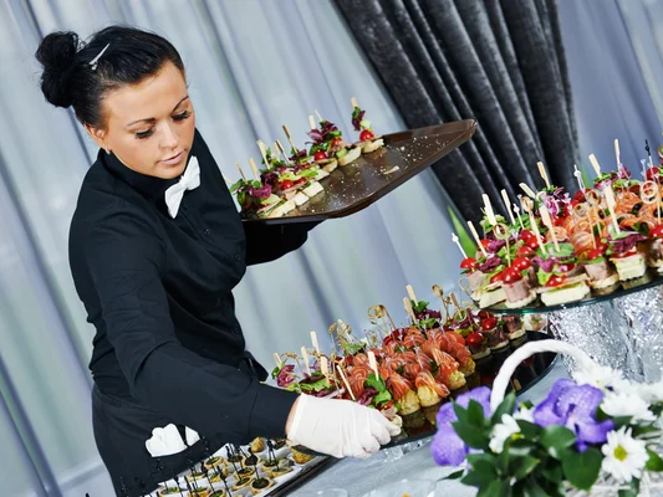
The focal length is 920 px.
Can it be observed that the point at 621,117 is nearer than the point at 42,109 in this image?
No

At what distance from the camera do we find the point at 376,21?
4641 millimetres

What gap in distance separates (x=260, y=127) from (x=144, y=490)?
2863 mm

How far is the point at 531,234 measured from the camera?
205cm

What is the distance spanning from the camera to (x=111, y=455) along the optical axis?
8.10ft

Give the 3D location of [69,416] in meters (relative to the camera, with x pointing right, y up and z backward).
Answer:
(-1.20, -0.77, -4.23)

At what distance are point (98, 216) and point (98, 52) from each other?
36 cm

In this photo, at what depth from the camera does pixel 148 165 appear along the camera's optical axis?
2.05 metres

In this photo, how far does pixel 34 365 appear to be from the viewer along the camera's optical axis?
416 centimetres

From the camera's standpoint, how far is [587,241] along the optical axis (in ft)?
6.24

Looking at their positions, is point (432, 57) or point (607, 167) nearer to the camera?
point (432, 57)

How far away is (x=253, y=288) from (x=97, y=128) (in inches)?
106

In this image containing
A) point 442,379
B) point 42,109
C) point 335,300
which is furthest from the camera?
point 335,300

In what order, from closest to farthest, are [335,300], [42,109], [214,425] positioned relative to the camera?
1. [214,425]
2. [42,109]
3. [335,300]

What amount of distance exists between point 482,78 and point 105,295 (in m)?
3.39

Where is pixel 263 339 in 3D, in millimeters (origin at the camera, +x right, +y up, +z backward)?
(-350, -468, -4726)

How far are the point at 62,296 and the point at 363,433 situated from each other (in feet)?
9.52

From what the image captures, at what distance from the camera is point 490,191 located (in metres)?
4.97

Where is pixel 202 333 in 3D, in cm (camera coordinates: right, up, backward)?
(-33, -21, -233)

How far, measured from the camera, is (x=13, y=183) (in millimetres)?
4093

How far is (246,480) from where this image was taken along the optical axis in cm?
211

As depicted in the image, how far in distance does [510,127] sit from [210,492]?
3.41 m

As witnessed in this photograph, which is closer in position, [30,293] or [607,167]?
[30,293]
